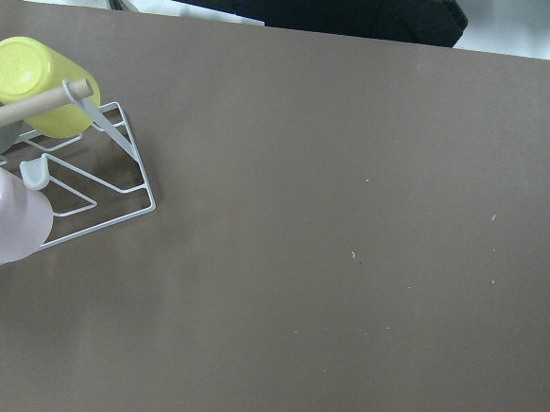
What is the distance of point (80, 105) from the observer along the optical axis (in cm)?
33.9

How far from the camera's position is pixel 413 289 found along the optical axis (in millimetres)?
481

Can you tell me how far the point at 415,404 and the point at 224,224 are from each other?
27.6 centimetres

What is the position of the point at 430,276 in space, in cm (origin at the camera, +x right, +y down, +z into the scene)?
(17.0, 7.7, 48.4)

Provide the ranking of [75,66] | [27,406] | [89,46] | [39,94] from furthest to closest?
1. [89,46]
2. [27,406]
3. [75,66]
4. [39,94]

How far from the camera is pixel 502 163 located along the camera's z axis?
1.669 feet

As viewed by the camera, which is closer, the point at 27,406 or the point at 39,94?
the point at 39,94

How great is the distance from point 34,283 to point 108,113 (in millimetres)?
203

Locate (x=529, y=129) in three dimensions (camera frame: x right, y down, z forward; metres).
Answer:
(0.298, -0.089, 0.517)

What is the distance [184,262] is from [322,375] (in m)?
0.189

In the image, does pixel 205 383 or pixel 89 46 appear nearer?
pixel 205 383

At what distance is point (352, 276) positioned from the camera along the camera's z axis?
48.1 centimetres

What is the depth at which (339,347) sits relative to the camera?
0.467 m

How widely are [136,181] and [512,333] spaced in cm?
44.3

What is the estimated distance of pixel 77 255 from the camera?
0.475m

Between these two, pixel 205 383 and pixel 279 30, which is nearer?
pixel 205 383

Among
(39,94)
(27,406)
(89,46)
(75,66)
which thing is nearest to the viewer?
(39,94)

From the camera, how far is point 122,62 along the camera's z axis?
0.515m

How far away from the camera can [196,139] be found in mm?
503

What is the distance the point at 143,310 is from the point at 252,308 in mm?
117

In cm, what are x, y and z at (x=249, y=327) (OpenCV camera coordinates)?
(-2.8, 12.9, 46.8)

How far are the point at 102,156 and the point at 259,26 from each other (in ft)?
0.788

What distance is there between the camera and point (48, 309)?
1.524 feet
